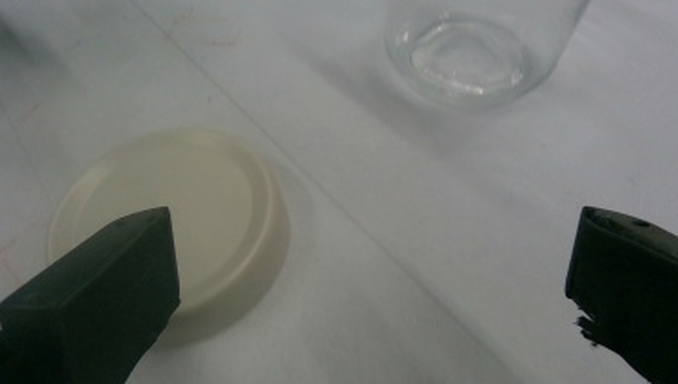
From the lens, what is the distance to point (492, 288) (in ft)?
0.458

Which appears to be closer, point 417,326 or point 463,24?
point 417,326

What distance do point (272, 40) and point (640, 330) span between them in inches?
8.34

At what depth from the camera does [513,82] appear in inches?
7.86

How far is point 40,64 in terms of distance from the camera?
0.219 meters

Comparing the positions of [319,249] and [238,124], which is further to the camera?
[238,124]

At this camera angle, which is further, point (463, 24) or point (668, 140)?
point (463, 24)

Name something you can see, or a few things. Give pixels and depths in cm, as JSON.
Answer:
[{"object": "lid", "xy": [205, 196], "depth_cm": 14.5}, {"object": "jar", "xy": [486, 40], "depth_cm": 22.0}]

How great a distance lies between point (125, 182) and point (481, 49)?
18.8 centimetres

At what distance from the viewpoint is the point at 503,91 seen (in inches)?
7.71

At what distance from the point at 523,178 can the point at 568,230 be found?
28 millimetres

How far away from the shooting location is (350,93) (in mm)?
199

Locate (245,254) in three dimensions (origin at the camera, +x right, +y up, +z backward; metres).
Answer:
(-0.031, -0.021, -0.129)

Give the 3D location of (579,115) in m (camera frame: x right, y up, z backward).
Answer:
(0.113, 0.036, -0.185)

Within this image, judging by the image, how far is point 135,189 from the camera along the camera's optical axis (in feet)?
0.487

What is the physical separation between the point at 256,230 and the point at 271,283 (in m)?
0.022

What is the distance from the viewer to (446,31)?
0.742 feet

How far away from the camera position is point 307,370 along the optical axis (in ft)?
0.413
